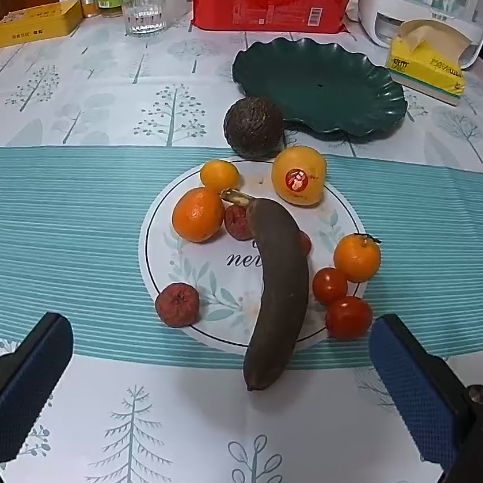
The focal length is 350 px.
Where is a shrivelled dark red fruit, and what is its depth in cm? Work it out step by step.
Location: (178, 300)
Edge pixels: (177, 282), (177, 327)
Apparent span = 327 - 282 = 45 px
True span ≈ 3.2 cm
Distance = focal length × true span / apparent span = 350 × 3.2 / 45 = 24.9 cm
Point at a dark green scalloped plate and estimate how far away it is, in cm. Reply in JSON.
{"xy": [326, 87], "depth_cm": 45.3}
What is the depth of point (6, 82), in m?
0.487
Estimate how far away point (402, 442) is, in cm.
19.7
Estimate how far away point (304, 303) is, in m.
0.237
